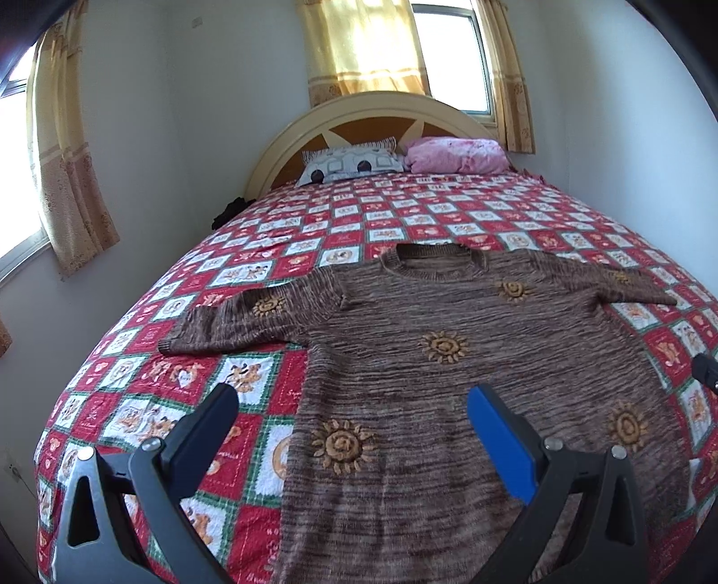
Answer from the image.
[request] Tell me the distance between the camera and the brown sweater seen at <448, 382>. Roughly is fine. Tell me briefly.
[reply] Approximately 25 cm.
[request] Figure out whether point <529, 239> or point <172, 105> is nearer the camera. Answer in a sentence.
[reply] That would be point <529, 239>.
[request] Is point <263, 225> in excess of 200 cm from the lens?
[reply] No.
[request] From the camera, how far is point <393, 100>? Roughly is fine. Answer in a sentence.
[reply] The camera is 136 cm from point <393, 100>.
[request] What depth would a depth sensor at the camera report for point <313, 122>? Roughly is fine. Tell me briefly.
[reply] Somewhere near 147 cm.
[request] How far off is point <265, 208> from whoever took this picture? Roughly is fine. Answer in a sentence.
[reply] The camera is 111 cm from point <265, 208>.
